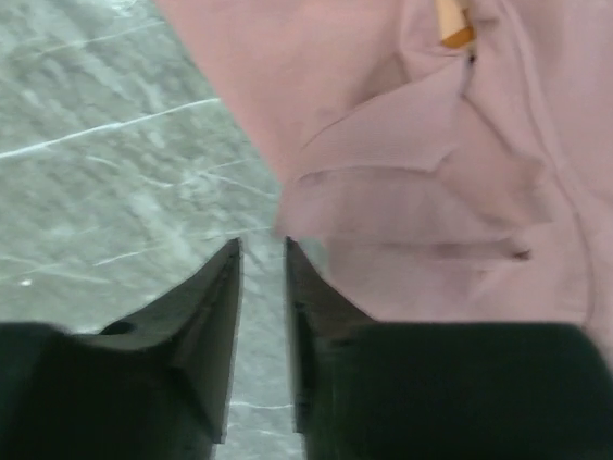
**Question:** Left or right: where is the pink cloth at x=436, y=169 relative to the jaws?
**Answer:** From what I can see, right.

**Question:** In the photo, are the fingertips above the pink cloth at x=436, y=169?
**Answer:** No.

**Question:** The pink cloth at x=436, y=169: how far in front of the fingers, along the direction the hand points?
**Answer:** Estimated 57 mm.

